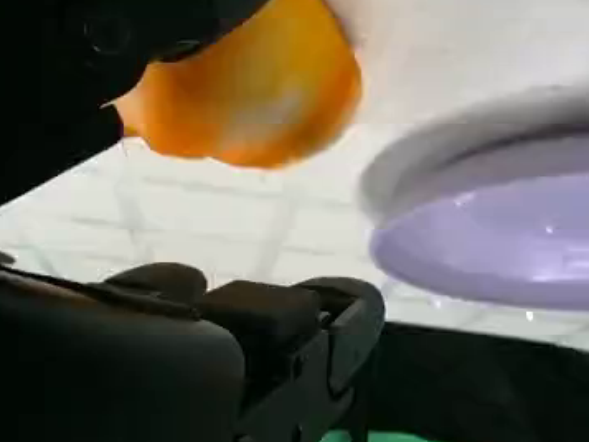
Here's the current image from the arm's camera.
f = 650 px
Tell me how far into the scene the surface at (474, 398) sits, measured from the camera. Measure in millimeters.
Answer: Estimated at 962 millimeters.
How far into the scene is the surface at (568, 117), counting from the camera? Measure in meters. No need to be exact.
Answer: Roughly 0.23 meters.
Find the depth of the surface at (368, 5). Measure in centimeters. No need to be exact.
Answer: Depth: 18 centimeters.
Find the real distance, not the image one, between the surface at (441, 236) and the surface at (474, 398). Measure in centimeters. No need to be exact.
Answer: I get 70 centimeters.
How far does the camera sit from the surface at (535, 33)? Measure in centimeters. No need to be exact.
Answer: It's about 19 centimeters away.
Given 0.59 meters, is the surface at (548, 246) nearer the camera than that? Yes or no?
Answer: Yes
